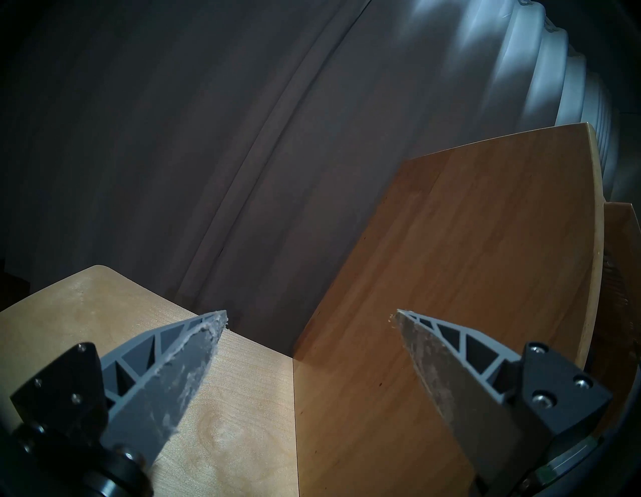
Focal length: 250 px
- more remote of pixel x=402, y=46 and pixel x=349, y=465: Pixel x=402, y=46
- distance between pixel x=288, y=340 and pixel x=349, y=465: 89.0 cm
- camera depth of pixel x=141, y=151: 81.7 cm
